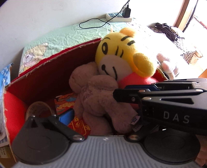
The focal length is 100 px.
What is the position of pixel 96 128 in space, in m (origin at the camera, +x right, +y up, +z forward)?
(-0.015, -0.067, 0.139)

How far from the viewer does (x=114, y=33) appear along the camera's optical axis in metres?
0.15

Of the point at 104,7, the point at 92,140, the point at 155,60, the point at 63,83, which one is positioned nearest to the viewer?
the point at 92,140

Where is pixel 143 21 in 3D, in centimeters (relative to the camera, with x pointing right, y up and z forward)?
(34.3, 59.2, 70.1)

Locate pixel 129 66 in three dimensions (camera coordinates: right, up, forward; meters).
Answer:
(0.036, 0.030, 0.144)

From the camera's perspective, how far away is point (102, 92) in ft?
0.48

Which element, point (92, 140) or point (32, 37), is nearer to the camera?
point (92, 140)

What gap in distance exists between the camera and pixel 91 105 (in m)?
0.15

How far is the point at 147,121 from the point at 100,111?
0.305 ft

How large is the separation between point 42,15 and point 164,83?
1.917 feet

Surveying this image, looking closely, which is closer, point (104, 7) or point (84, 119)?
point (84, 119)

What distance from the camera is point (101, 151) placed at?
47 millimetres

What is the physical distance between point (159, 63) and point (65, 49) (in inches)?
9.70

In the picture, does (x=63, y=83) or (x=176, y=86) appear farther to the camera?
(x=63, y=83)

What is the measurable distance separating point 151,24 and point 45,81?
3.432 ft

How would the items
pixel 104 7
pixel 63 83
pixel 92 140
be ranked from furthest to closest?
1. pixel 104 7
2. pixel 63 83
3. pixel 92 140

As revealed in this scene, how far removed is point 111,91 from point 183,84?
105 millimetres

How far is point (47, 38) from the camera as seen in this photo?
0.39m

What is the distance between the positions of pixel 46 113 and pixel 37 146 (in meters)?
0.21

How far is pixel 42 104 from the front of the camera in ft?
0.59

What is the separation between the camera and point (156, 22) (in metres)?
0.76

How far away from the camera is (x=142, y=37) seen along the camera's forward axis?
429 millimetres

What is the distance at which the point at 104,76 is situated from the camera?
15.9 cm
